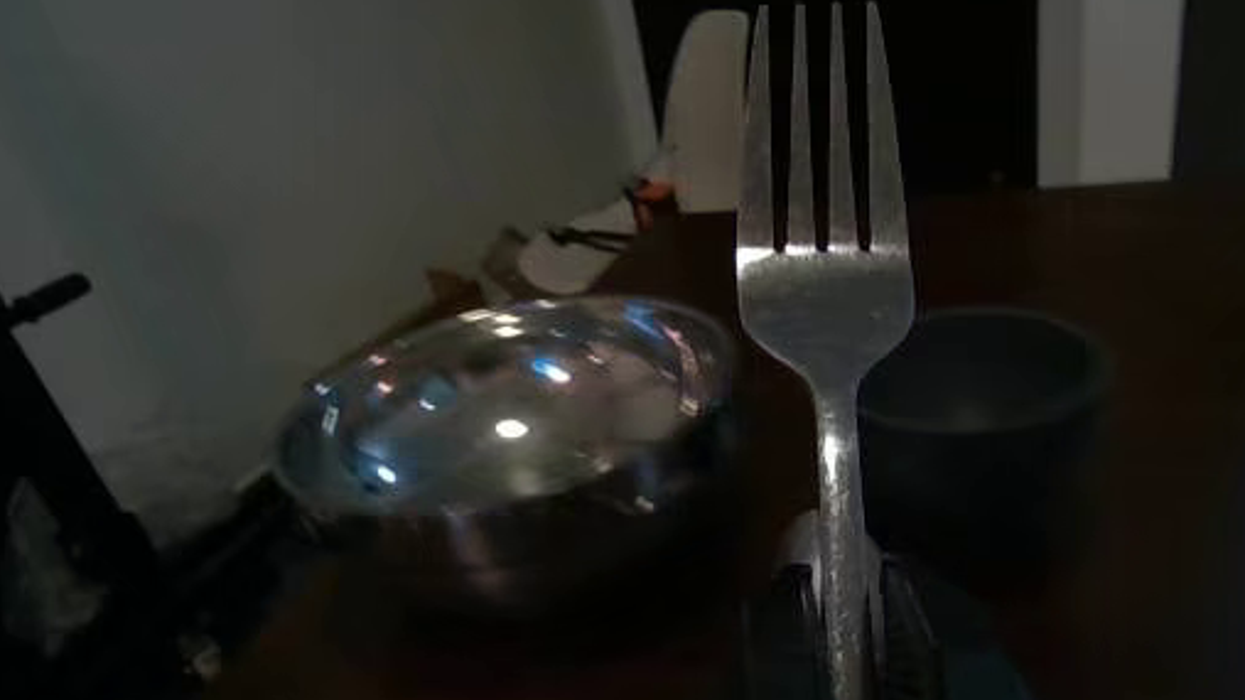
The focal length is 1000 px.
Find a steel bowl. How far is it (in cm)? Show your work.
Pixel: (516, 453)
Endpoints: (276, 456), (730, 456)
Apparent size = 730 - 276 = 454 px
Actual size ≈ 16.1 cm
Depth = focal length · actual size / apparent size = 1000 · 16.1 / 454 = 35.5 cm
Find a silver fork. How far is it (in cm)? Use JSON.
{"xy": [826, 303], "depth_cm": 12.8}
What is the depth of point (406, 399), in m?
0.406
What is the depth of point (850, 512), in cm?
11.2
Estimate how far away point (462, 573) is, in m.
0.305
